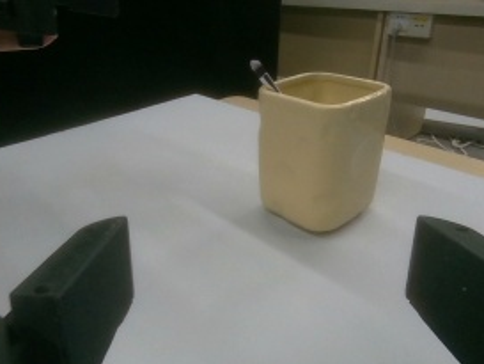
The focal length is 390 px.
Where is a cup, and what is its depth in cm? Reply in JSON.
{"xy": [323, 119], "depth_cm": 26.7}
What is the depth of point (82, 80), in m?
0.838
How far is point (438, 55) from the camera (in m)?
1.423
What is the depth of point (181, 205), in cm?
37.9
